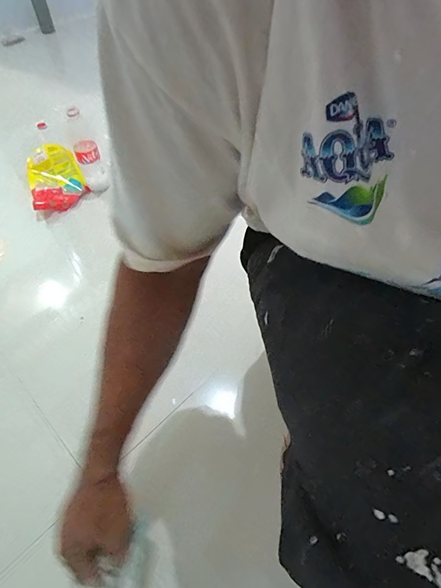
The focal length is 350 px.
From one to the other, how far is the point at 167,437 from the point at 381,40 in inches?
24.19

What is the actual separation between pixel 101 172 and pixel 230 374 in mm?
690

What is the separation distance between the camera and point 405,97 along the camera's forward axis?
14.8cm

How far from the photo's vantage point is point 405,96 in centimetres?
14.7

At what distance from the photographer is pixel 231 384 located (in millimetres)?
635

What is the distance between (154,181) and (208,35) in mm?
98

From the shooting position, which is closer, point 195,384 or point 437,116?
point 437,116

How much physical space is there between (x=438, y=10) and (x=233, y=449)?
61.9 centimetres

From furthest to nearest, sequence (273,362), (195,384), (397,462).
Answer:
(195,384), (273,362), (397,462)

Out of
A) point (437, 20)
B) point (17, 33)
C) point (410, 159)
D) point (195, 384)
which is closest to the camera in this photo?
point (437, 20)

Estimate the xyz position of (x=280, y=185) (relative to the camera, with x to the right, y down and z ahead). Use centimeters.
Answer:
(3.4, -6.1, 19.4)

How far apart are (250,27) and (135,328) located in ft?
1.04

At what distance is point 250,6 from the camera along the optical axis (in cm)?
13.7

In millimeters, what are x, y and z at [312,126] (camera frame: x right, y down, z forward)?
(41, -75, 154)

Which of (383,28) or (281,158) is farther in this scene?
(281,158)

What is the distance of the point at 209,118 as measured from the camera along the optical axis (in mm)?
176

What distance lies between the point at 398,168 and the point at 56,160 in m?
1.08

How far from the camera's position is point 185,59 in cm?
15.6

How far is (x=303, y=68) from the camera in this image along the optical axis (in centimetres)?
13.9

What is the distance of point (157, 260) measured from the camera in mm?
291

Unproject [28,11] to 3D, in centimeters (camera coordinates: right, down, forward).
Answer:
(-105.0, -154.3, 188.7)

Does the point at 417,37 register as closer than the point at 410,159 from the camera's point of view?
Yes

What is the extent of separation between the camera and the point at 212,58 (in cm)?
15.3
